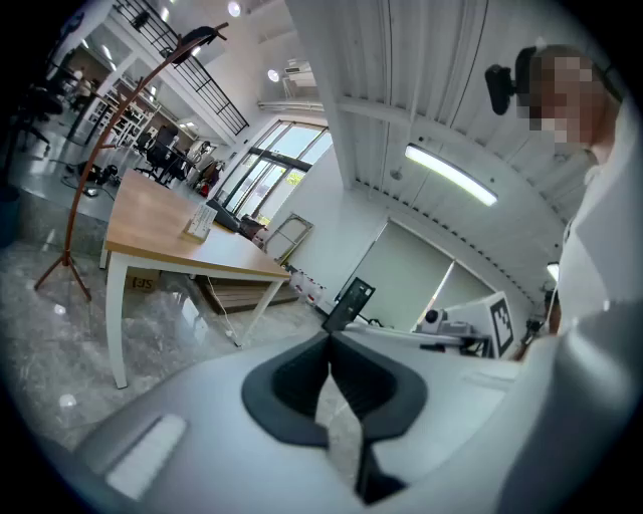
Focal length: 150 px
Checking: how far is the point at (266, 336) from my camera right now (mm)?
1461
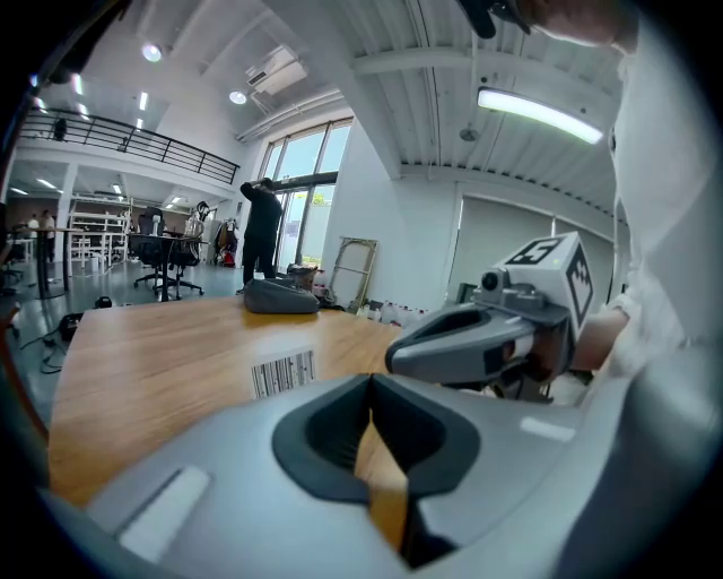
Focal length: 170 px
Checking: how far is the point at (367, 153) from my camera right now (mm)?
2795
